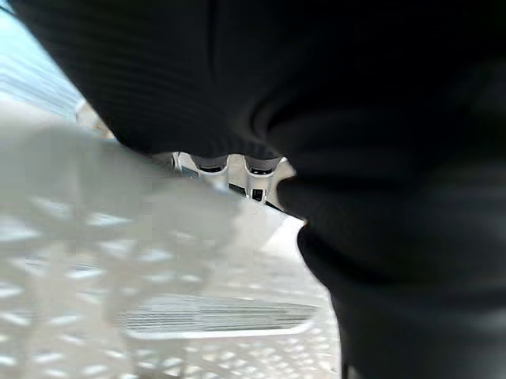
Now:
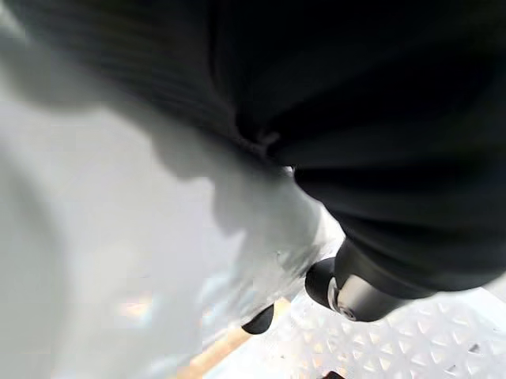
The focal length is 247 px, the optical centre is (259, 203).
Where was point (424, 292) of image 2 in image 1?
on the gripper
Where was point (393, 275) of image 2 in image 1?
on the gripper
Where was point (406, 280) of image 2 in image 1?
on the gripper
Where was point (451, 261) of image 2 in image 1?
on the gripper
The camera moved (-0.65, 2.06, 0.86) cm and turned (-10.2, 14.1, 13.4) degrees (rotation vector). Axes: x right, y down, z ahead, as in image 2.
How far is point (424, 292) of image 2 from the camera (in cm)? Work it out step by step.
Same point in image 1: it moves with the camera, so can't triangulate
Depth ≈ 8.0 cm
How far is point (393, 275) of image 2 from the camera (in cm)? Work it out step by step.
Same point in image 1: it moves with the camera, so can't triangulate
Depth ≈ 8.0 cm
